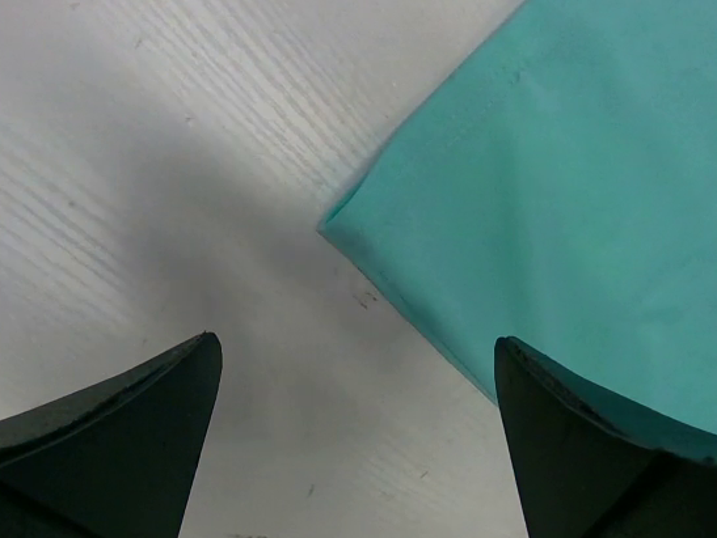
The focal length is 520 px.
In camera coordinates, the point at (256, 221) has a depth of 173 millimetres.
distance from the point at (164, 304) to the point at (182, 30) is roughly 85 millimetres
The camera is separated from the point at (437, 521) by 219 millimetres.
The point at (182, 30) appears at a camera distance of 157 millimetres.
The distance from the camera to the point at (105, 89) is 155 millimetres.
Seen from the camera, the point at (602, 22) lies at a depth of 189 millimetres.
